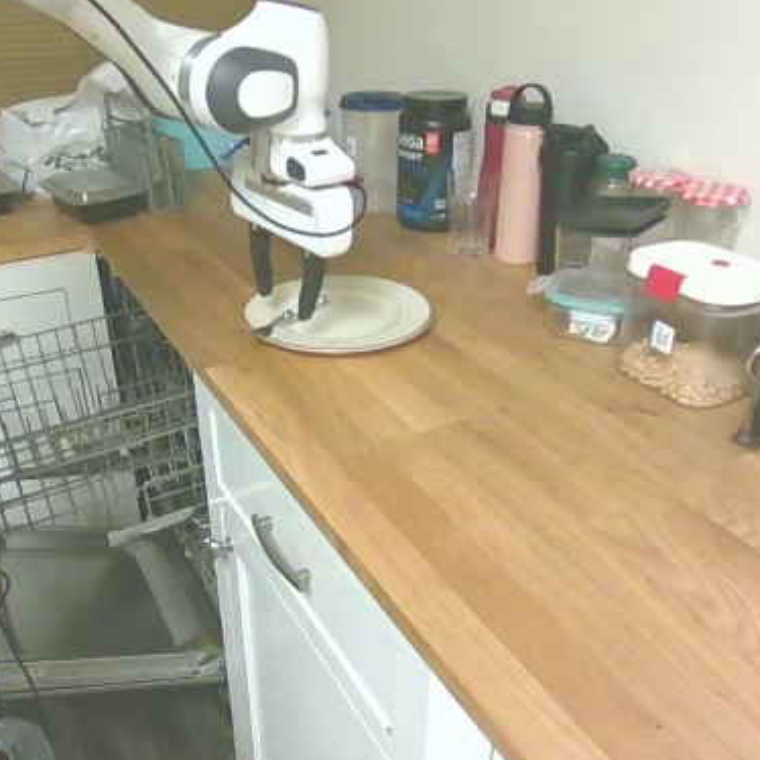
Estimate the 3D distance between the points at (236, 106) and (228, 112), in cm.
1.0
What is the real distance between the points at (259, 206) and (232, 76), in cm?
21.0
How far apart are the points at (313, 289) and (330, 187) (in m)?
0.13
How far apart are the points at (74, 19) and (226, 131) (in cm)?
17.0
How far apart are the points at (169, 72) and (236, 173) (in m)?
0.19
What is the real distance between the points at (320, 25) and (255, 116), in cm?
13.0
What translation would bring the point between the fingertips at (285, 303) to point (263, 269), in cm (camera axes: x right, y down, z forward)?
-2.9, -4.4, 0.6
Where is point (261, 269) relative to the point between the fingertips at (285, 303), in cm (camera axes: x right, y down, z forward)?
-3.1, -4.4, 0.4
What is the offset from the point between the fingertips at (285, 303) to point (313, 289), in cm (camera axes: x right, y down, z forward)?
3.8, -1.2, -5.2
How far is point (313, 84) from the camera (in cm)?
85.5
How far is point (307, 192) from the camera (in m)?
0.87
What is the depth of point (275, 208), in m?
0.94
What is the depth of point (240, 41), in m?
0.79
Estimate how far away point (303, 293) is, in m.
0.96
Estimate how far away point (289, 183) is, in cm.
88.8
